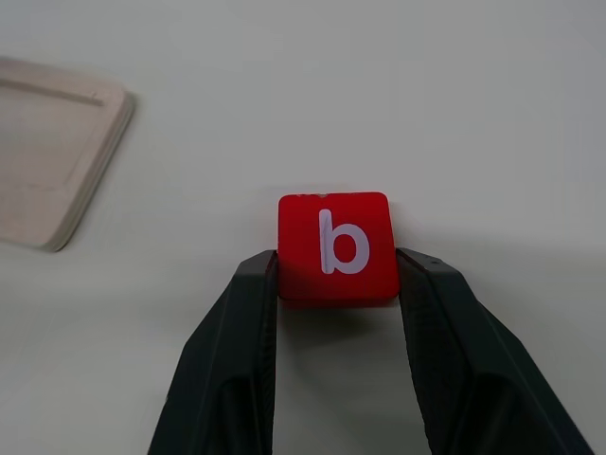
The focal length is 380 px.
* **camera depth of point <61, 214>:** 11 centimeters
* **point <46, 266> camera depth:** 11 centimeters
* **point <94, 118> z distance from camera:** 13 centimeters
